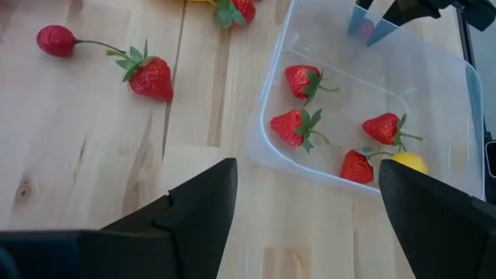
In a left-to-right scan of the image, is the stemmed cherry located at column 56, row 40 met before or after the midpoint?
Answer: Before.
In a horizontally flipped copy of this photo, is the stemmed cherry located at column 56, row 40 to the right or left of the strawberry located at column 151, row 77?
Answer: Right.
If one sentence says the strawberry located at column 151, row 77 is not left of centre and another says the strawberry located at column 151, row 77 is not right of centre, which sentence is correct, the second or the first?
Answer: The second.
